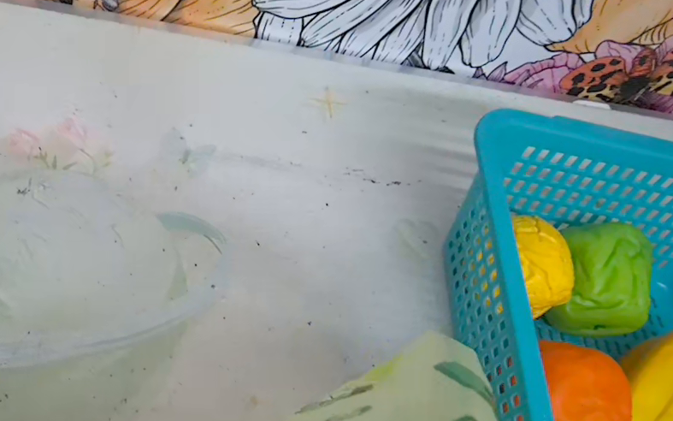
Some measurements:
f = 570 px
Q1. How far away from the viewer does the spot at pixel (595, 163) sit (m)?
A1. 0.48 m

Q2. In this picture, how far from the camera is the spot at pixel (24, 379) (m)?
A2. 0.32 m

Q3. I need the actual distance from the spot at pixel (24, 379) to the spot at pixel (587, 27), not the on-screen one. I need it in m.
A3. 0.58 m

Q4. distance camera the spot at pixel (587, 27)
I need it in m.
A4. 0.63 m

Q5. Give me the range from the camera to the spot at pixel (168, 298). I need it in m.
A5. 0.38 m

